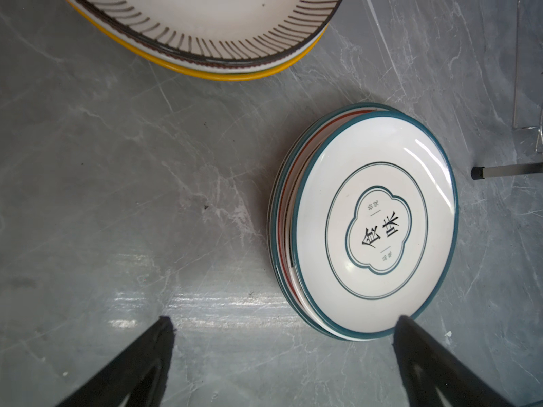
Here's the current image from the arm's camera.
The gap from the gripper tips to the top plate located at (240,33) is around 170 millimeters.
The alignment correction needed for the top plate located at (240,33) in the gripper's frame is 31 millimeters to the left and 113 millimeters up.
